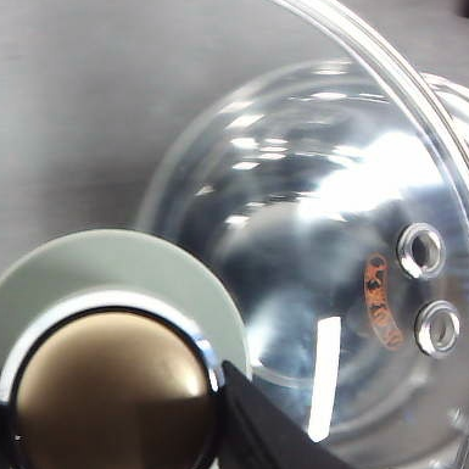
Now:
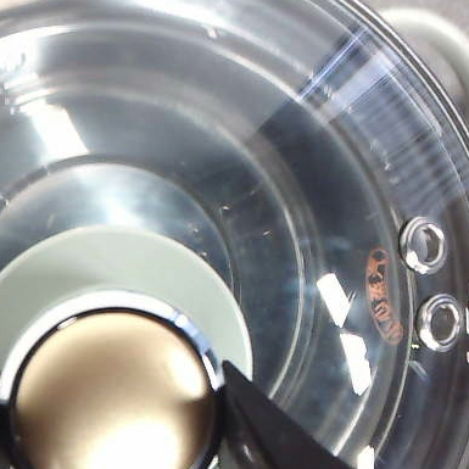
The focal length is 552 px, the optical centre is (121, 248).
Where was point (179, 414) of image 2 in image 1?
moved
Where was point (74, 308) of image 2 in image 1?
moved
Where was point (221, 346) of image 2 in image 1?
moved
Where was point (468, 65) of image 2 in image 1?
out of view
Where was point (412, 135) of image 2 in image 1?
out of view
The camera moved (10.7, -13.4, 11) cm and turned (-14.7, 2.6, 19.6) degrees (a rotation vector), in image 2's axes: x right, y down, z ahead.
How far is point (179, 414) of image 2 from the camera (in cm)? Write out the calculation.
Same point in image 1: it moved, so can't triangulate
Depth by eye ≈ 11.0 cm
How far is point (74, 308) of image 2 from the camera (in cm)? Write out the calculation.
Same point in image 1: it moved, so can't triangulate
Depth by eye ≈ 10.8 cm
